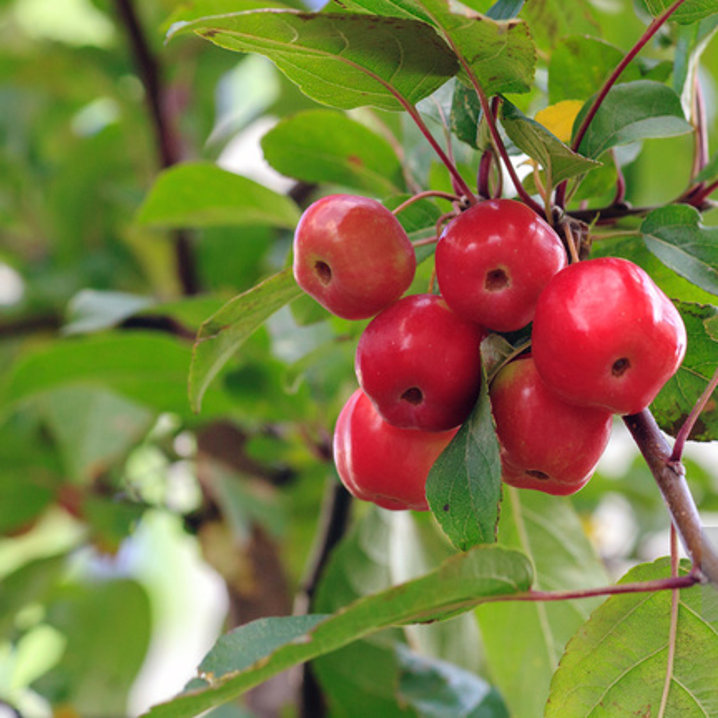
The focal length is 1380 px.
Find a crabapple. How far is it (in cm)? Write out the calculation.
Position in the image: (607, 336)
Opposite edges: (555, 276), (655, 394)
Apparent size = sqrt((655 - 555)**2 + (394 - 276)**2) = 155 px
Physical size ~ 2.7 cm
Depth = focal length * physical size / apparent size = 1380 * 2.7 / 155 = 24.0 cm
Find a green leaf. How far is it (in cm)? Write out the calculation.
Position in the image: (339, 54)
Opposite edges: (177, 30), (452, 73)
Apparent size = sqrt((452 - 177)**2 + (73 - 30)**2) = 278 px
Physical size ~ 5.1 cm
Depth = focal length * physical size / apparent size = 1380 * 5.1 / 278 = 25.3 cm
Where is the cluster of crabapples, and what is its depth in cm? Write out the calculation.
Position in the image: (449, 328)
Opposite edges: (299, 285), (668, 378)
Apparent size = sqrt((668 - 299)**2 + (378 - 285)**2) = 381 px
Physical size ~ 7.0 cm
Depth = focal length * physical size / apparent size = 1380 * 7.0 / 381 = 25.4 cm
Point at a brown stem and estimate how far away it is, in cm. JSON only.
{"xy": [705, 398], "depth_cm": 25.3}
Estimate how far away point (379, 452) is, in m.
0.27
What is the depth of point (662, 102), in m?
0.27
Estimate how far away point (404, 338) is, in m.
0.25
